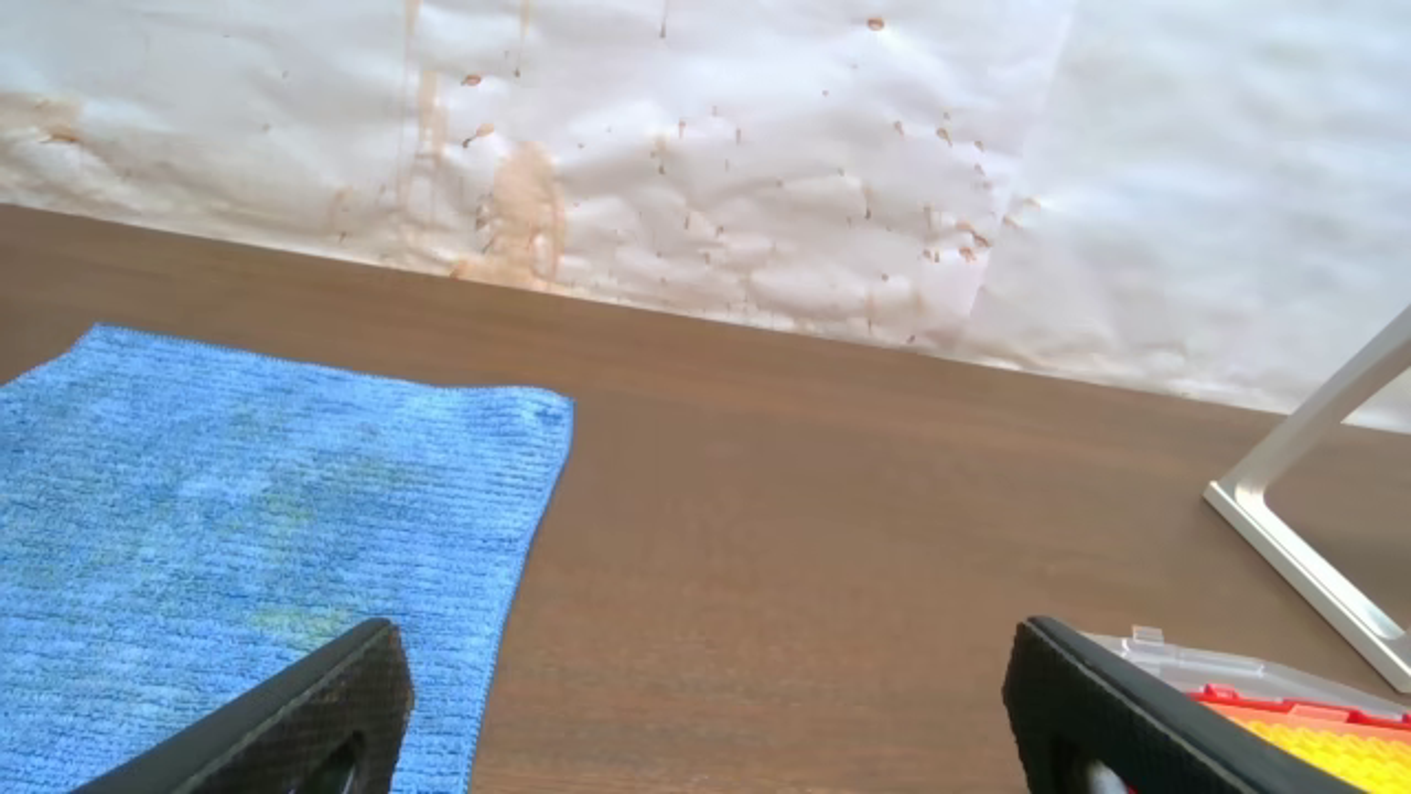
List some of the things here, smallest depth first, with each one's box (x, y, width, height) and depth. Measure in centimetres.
blue cloth: [0, 326, 573, 468]; 31.6 cm
clear plastic case: [1087, 626, 320, 93]; 35.3 cm
white metal stand: [1204, 309, 207, 384]; 48.0 cm

